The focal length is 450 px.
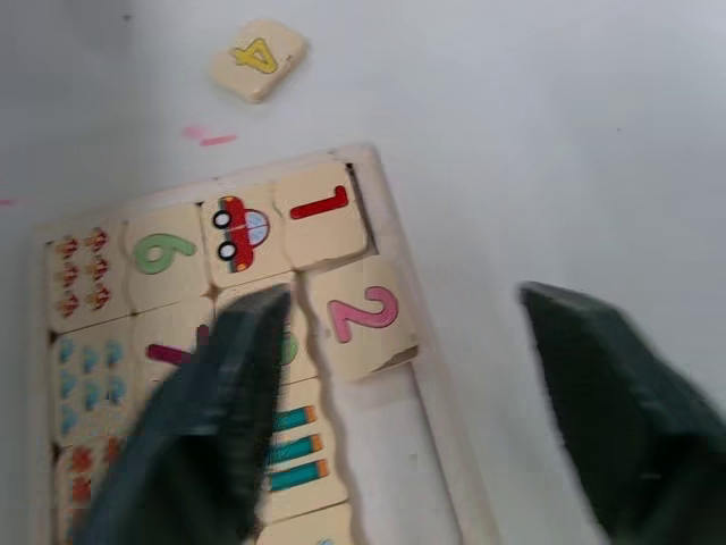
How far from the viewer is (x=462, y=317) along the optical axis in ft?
0.458

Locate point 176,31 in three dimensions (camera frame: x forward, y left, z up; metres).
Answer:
(0.186, 0.079, 0.103)

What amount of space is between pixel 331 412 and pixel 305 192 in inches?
2.88

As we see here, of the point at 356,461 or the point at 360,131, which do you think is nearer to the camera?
the point at 356,461

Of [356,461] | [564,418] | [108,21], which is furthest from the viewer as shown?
[108,21]

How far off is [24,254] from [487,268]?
0.164 m

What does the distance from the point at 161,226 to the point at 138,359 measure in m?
0.046

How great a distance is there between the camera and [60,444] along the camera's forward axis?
0.133m

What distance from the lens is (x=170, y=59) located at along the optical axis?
0.181 m

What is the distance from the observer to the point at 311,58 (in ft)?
0.578

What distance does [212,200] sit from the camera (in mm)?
155

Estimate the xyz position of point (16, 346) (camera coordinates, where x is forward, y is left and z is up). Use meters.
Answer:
(0.147, 0.116, -0.025)

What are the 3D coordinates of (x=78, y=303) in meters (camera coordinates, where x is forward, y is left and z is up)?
(0.147, 0.095, -0.011)

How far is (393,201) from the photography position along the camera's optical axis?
15.4cm

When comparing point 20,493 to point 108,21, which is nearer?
point 20,493

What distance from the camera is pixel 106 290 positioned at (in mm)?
147

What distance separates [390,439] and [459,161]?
0.097 m

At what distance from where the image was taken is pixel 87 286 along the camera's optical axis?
0.486 ft

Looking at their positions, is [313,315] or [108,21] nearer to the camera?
[313,315]

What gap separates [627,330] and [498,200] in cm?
8.6

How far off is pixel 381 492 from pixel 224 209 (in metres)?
0.104

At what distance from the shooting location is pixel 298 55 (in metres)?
0.177

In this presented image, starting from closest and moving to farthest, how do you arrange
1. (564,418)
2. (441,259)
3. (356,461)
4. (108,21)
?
(564,418), (356,461), (441,259), (108,21)
